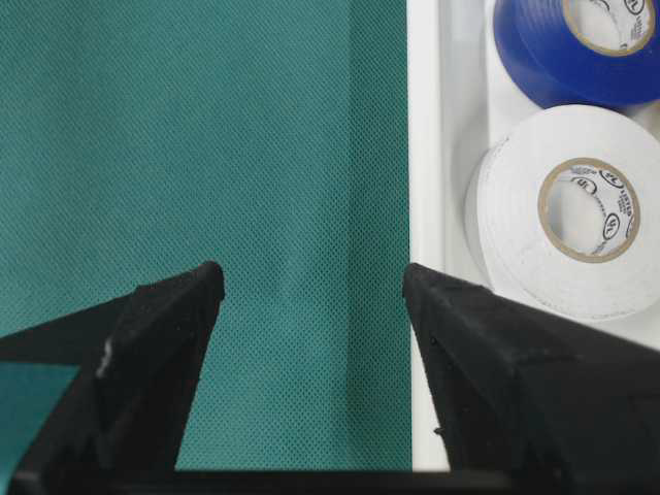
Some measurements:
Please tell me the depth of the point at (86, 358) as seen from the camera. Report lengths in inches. 3.6 inches
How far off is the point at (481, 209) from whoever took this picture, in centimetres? 22.6 centimetres
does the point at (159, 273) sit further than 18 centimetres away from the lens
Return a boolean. true
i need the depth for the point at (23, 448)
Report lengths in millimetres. 78 millimetres
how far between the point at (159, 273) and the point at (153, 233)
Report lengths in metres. 0.014 metres
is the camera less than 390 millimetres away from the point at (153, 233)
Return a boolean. true
